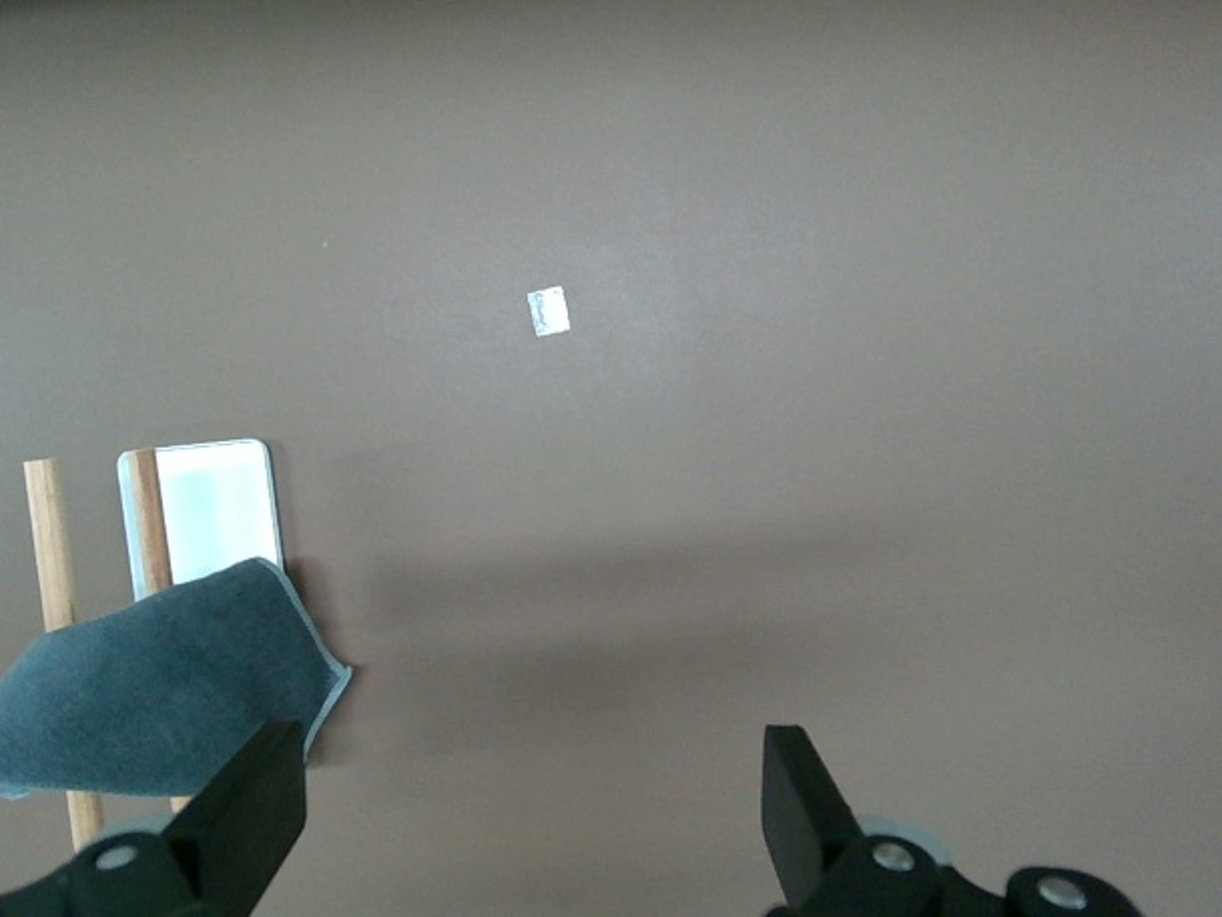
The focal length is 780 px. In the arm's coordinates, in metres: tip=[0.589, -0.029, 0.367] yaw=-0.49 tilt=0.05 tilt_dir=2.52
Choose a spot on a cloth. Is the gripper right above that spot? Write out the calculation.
Cloth: pixel (139, 699)
Spot straight below the gripper: (599, 491)
Offset right in the image ≈ -0.249 m
Offset up in the image ≈ -0.093 m
Image right, in the arm's axes = (cos(yaw), sin(yaw)) = (cos(-0.49), sin(-0.49)) = (0.882, -0.471)
Image up, in the arm's axes = (-sin(yaw), cos(yaw)) = (0.471, 0.882)
Move = offset right × image right + offset up × image up = -0.249 × (0.882, -0.471) + (-0.093) × (0.471, 0.882) = (-0.263, 0.035) m
Target = tip + move = (0.589, -0.029) + (-0.263, 0.035) = (0.326, 0.006) m
Distance to move = √((-0.263)² + 0.035²) = 0.265 m
Lined up (within 0.02 m)? 0.265 ≥ 0.02, so no
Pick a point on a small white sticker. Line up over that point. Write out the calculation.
Small white sticker: pixel (550, 312)
Spot straight below the gripper: (599, 491)
Offset right in the image ≈ -0.031 m
Offset up in the image ≈ 0.122 m
Image right, in the arm's axes = (cos(yaw), sin(yaw)) = (cos(-0.49), sin(-0.49)) = (0.882, -0.471)
Image up, in the arm's axes = (-sin(yaw), cos(yaw)) = (0.471, 0.882)
Move = offset right × image right + offset up × image up = -0.031 × (0.882, -0.471) + 0.122 × (0.471, 0.882) = (0.030, 0.122) m
Target = tip + move = (0.589, -0.029) + (0.030, 0.122) = (0.619, 0.093) m
Distance to move = √(0.030² + 0.122²) = 0.126 m
Already lined up (within 0.02 m)? 0.126 ≥ 0.02, so no
